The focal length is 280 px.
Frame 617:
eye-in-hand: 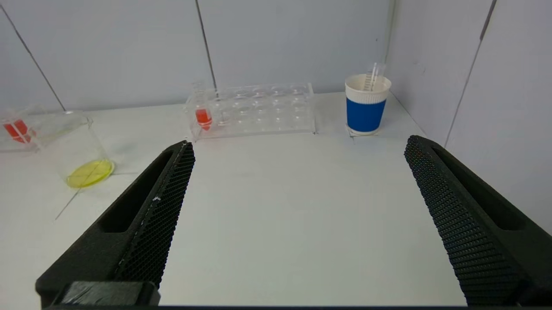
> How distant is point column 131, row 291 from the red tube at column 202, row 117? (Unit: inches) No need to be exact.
19
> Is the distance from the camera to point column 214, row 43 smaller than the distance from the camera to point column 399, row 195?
no
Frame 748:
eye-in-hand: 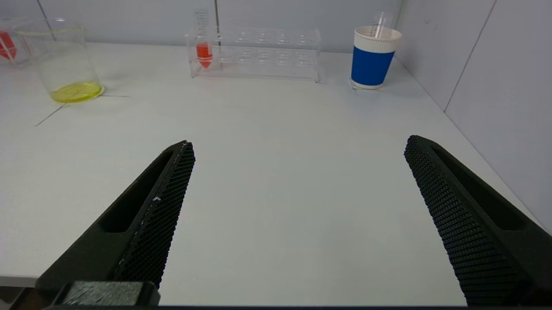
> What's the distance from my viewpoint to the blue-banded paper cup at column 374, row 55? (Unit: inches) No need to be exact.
18
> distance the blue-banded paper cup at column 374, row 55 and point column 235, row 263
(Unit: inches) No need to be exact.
15
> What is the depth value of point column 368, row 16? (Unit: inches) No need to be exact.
25
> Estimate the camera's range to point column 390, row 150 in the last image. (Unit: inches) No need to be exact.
14
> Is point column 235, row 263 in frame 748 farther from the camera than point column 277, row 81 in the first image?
no
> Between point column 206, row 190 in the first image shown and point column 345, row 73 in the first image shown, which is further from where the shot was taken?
point column 345, row 73 in the first image shown
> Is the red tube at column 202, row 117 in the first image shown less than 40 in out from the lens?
yes
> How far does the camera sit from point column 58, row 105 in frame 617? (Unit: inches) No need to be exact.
28
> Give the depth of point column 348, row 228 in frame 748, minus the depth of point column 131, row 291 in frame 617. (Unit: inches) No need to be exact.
8
